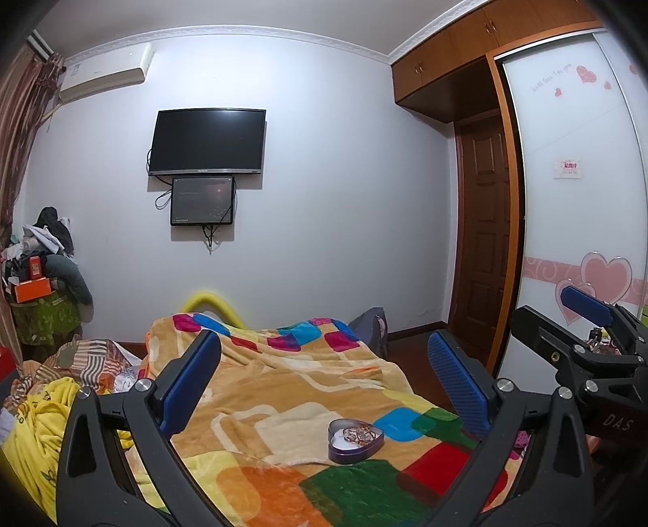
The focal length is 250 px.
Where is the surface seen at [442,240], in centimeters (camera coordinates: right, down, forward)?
(107.4, -18.9, 209.8)

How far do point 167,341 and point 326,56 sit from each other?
212.6 cm

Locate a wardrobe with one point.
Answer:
[567,161]

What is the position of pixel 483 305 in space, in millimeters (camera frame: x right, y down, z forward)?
(1336, 370, 1763)

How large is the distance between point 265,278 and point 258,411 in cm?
119.0

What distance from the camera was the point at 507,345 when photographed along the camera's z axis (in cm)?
100.2

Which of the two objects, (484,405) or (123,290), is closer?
(484,405)

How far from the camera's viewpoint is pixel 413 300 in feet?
6.756

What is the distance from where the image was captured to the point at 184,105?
1212 mm

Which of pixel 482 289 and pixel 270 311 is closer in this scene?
pixel 270 311

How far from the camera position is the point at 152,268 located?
1.299 m

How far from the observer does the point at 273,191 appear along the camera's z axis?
1.520m

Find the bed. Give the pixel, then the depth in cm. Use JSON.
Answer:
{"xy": [283, 405], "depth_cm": 45.1}

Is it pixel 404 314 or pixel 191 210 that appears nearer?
pixel 191 210

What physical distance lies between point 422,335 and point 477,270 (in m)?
0.786

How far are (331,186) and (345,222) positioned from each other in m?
0.268

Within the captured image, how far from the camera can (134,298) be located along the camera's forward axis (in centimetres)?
126.4

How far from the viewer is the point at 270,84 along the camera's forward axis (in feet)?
4.564

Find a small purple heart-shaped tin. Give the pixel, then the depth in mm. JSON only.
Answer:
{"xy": [355, 440], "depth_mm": 348}

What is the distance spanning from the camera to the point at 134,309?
1.269m
